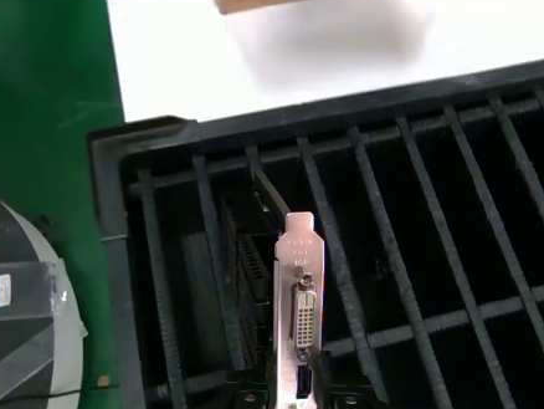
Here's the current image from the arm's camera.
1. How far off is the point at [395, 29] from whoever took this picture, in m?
about 0.559 m
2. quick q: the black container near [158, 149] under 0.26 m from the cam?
no
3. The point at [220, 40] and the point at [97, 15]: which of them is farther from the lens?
the point at [97, 15]
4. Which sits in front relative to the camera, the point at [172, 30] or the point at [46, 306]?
the point at [172, 30]
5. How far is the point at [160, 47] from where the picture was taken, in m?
about 0.541 m
